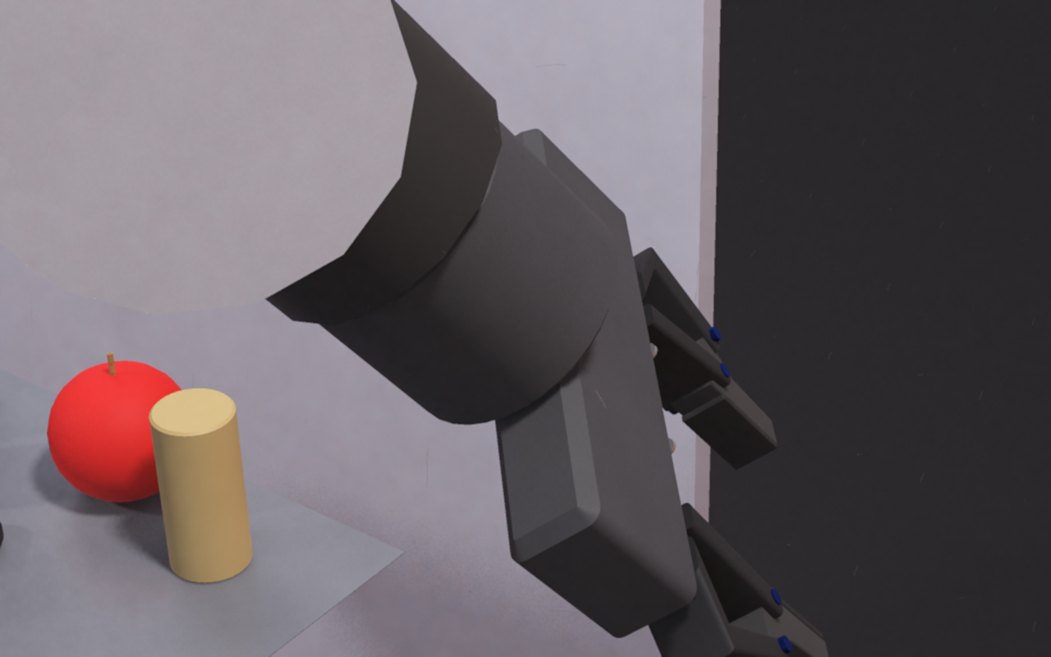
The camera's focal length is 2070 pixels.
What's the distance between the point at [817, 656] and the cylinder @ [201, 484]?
approximately 325 millimeters
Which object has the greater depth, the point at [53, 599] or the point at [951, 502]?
the point at [951, 502]
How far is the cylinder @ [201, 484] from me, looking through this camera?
approximately 803 millimeters
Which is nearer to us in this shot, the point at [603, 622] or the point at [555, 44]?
the point at [603, 622]
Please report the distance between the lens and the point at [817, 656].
approximately 551 millimeters
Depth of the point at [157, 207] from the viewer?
approximately 406 millimeters
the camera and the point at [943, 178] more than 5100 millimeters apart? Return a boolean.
false
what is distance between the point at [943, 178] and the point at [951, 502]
approximately 810 millimeters
